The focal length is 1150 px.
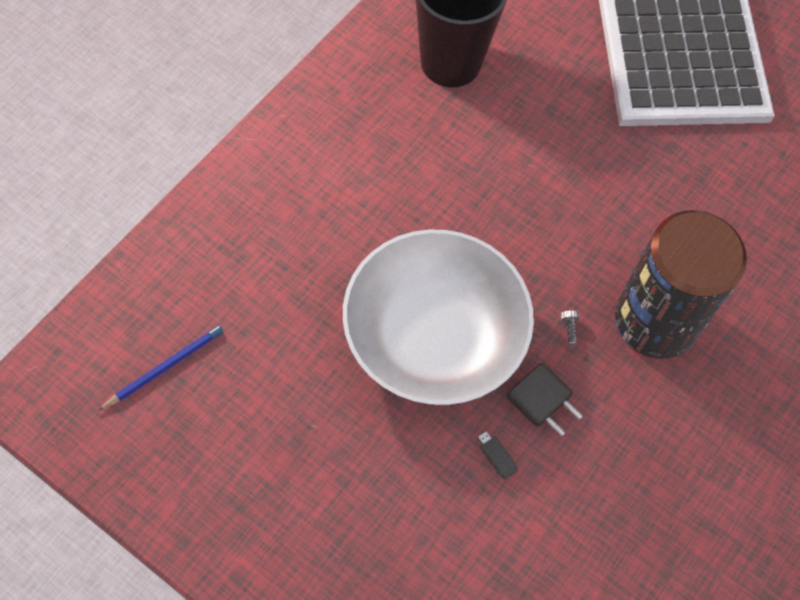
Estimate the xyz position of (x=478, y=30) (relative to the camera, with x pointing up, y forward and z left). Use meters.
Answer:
(0.210, 0.891, -0.061)

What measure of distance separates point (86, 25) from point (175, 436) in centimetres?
137.0

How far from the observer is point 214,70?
6.514ft

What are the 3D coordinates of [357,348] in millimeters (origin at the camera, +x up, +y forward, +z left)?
(-35, 835, 31)

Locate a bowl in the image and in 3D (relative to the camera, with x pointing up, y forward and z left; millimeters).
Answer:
[438,317], at (-13, 879, -30)

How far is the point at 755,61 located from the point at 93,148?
1236 mm

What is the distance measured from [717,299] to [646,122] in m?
0.233

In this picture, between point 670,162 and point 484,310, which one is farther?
point 670,162

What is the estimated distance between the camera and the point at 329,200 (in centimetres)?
92.1

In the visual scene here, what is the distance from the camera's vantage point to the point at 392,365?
0.856 m

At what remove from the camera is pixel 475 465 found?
2.741 ft

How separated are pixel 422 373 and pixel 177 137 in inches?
46.57

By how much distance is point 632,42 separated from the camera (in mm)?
980

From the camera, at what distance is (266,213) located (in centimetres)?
91.4

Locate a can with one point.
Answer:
(679,283)

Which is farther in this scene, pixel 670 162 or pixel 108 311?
pixel 670 162

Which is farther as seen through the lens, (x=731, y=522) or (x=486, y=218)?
(x=486, y=218)

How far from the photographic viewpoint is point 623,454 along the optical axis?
0.844 meters

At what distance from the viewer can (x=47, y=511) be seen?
5.426 feet
